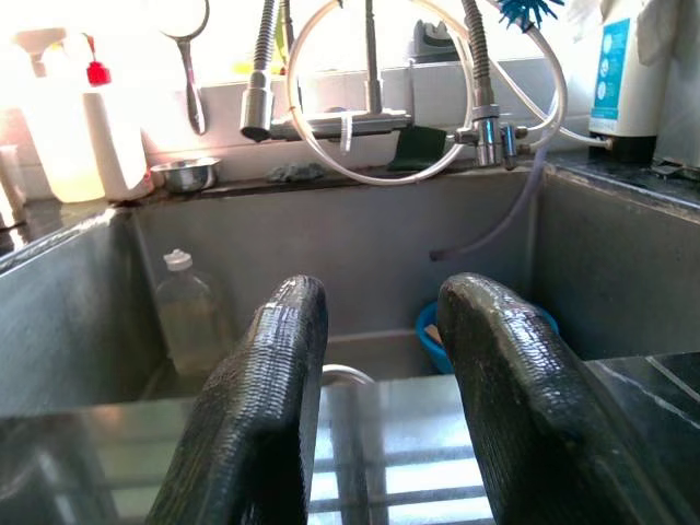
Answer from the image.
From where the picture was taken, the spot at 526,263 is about 59.0 centimeters away.
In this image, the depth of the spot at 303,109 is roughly 55.6 centimeters.
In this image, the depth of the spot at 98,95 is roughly 50.6 centimeters.
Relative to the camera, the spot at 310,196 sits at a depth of 56.1 centimeters.
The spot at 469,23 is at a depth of 38.4 centimeters.
